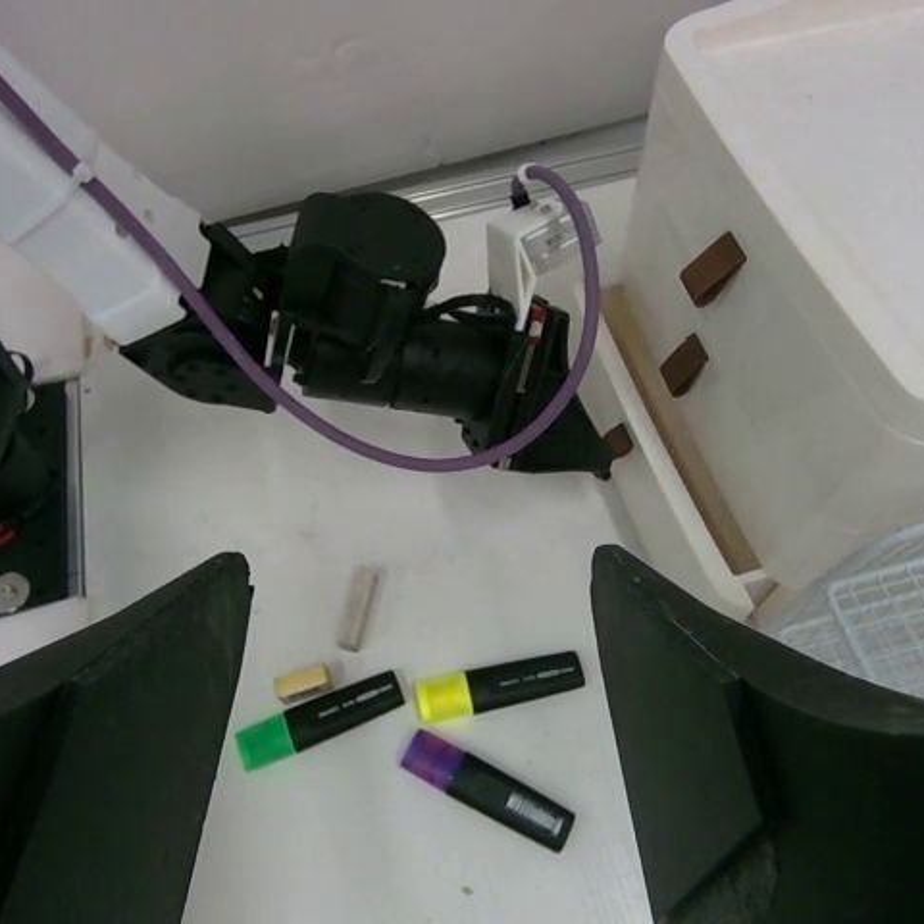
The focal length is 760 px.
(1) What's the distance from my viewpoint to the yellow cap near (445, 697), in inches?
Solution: ~18.4 in
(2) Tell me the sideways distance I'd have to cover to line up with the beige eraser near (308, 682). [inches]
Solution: left by 3.1 in
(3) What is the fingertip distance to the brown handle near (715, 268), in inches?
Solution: ~11.2 in
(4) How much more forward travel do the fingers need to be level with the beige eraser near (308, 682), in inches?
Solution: ~4.7 in
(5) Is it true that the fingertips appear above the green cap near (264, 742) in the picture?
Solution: yes
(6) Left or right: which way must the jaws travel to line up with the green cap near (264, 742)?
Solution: left
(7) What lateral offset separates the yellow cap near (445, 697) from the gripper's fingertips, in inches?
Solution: right by 0.2 in
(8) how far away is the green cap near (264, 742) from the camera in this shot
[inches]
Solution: ~18.0 in
